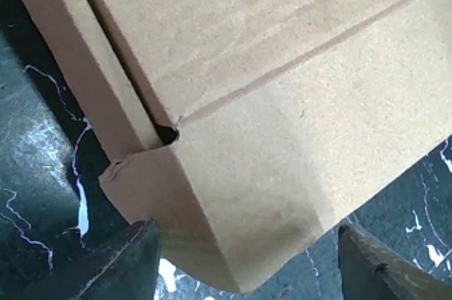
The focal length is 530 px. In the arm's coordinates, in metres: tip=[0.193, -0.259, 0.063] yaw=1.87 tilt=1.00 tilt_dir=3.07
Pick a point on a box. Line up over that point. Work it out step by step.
Box: at (272, 18)
Going straight down, the gripper lands at: (246, 234)
Gap right in the picture ≈ 0.004 m
Gap up in the picture ≈ 0.061 m
Picture right, in the arm's axes = (cos(yaw), sin(yaw)) = (cos(1.87), sin(1.87)) = (-0.295, 0.956)
Picture up, in the arm's axes = (-sin(yaw), cos(yaw)) = (-0.956, -0.295)
Move = gap right * picture right + gap up * picture up = 0.004 * (-0.295, 0.956) + 0.061 * (-0.956, -0.295) = (-0.059, -0.014) m
New position = tip + move = (0.193, -0.259) + (-0.059, -0.014) = (0.134, -0.273) m
Distance to move = sqrt((-0.059)^2 + (-0.014)^2) = 0.061 m
Lined up already (within 0.02 m)? 0.061 >= 0.02, so no
